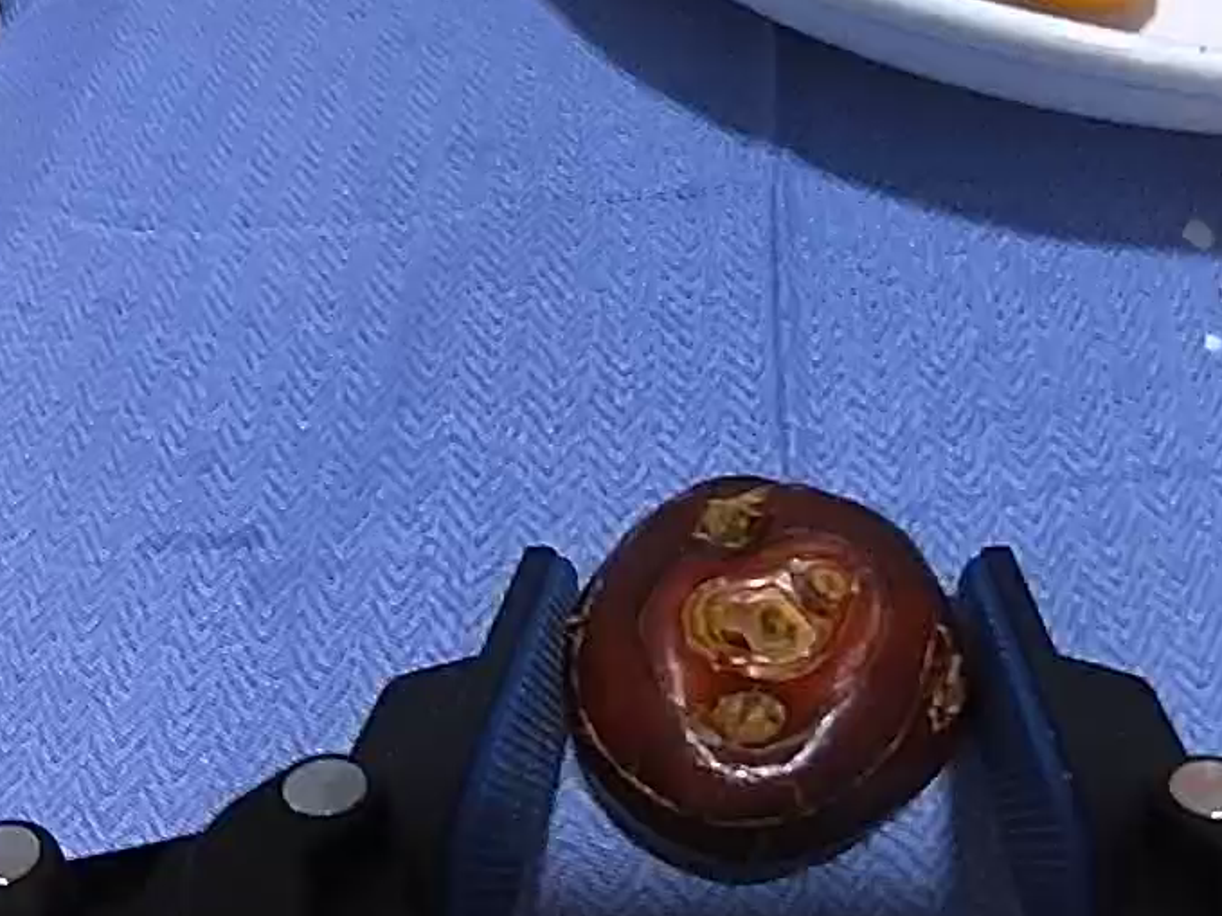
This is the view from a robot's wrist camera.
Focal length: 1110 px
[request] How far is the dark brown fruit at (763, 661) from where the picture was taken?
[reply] Depth: 103mm.
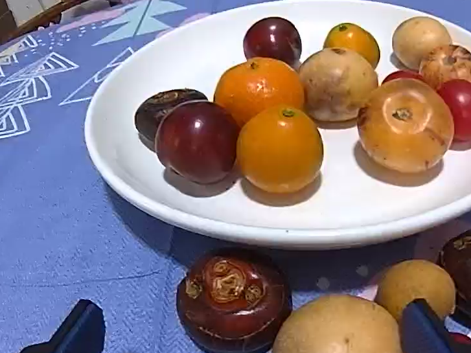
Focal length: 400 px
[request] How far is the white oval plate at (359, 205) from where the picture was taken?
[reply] Depth: 172mm.
